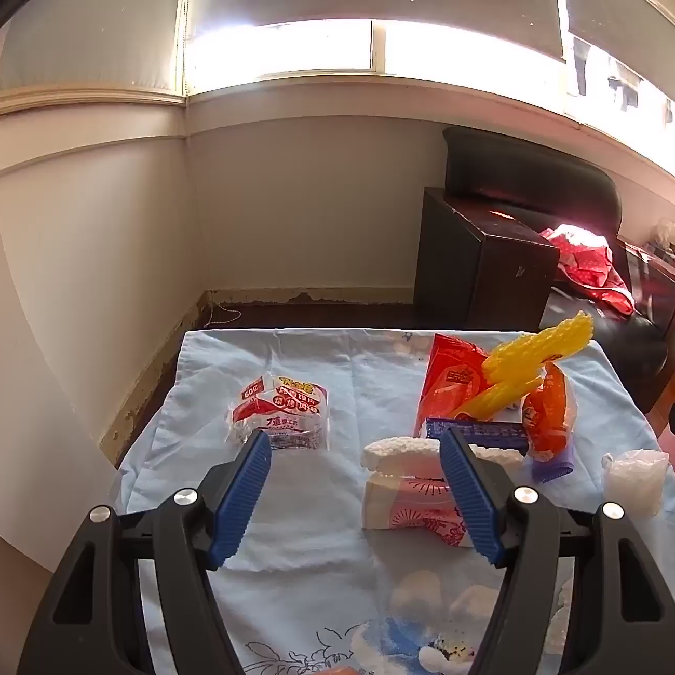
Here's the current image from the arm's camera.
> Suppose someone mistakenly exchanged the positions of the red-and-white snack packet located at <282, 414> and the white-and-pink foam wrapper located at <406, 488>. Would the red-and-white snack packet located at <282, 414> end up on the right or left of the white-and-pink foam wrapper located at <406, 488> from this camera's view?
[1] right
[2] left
[1] right
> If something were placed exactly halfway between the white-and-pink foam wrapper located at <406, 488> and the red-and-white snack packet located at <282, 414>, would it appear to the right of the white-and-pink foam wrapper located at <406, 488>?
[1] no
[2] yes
[1] no
